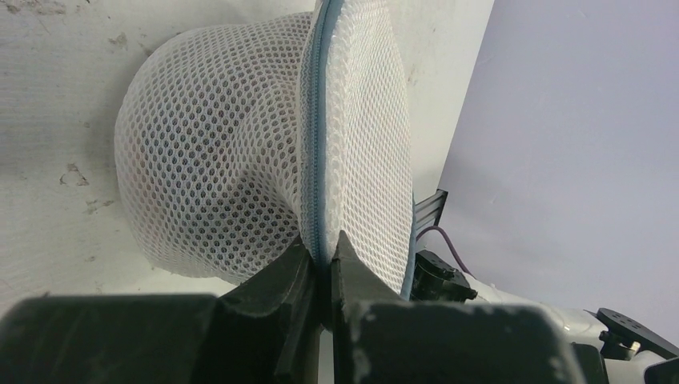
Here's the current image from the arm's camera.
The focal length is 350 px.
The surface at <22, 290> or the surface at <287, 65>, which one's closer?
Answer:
the surface at <287, 65>
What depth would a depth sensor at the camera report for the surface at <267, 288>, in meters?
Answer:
about 0.083 m
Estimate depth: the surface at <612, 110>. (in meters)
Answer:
about 0.567 m
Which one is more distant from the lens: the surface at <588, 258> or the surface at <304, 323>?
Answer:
the surface at <588, 258>
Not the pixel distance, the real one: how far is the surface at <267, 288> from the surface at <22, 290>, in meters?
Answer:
about 0.177 m
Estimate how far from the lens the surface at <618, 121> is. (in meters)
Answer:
about 0.566 m
